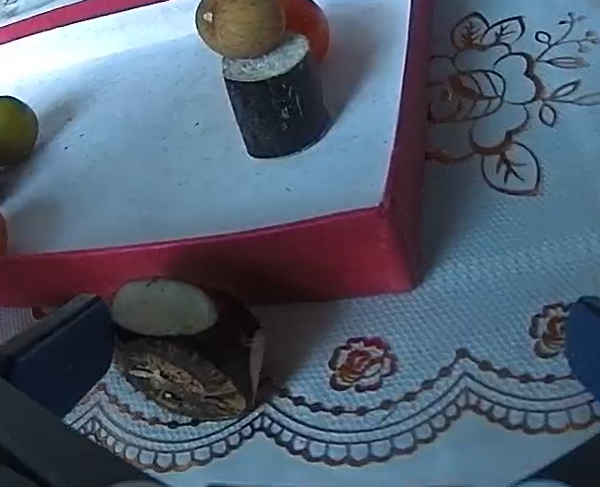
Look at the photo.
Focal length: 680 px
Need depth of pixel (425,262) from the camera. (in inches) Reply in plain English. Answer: Along the camera's viewing axis, pixel (425,262) is 8in out.
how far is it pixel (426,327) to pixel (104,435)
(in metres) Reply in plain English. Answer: The straight-line distance between pixel (426,327) and pixel (104,435) is 0.09m.
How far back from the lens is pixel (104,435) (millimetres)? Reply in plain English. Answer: In this image, the depth of pixel (104,435) is roughly 185mm.
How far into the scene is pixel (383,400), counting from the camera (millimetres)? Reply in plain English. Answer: Seen from the camera, pixel (383,400) lies at a depth of 166mm.
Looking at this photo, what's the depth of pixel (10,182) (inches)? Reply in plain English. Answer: The estimated depth of pixel (10,182) from the camera is 12in.
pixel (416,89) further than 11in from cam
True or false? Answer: False.
